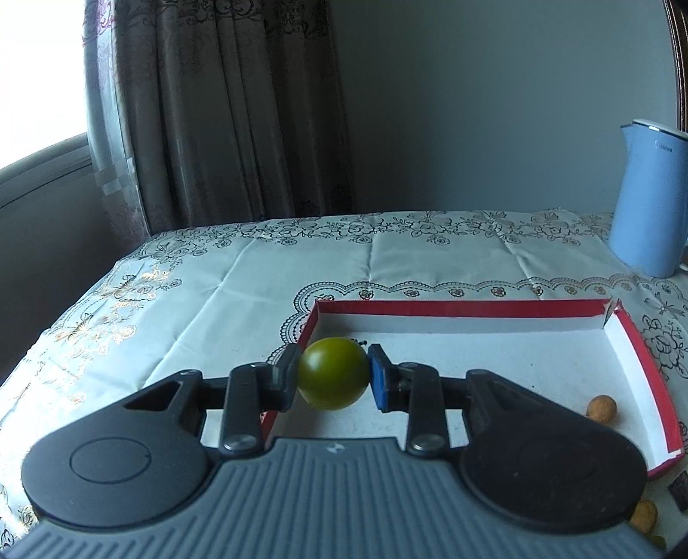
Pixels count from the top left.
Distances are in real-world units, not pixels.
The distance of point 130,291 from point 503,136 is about 112.7 centimeters.
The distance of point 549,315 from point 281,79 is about 107.1 centimeters.
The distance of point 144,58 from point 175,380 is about 75.8 centimeters.
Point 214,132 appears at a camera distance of 72.2 centimeters.
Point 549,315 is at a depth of 26.0 centimeters.
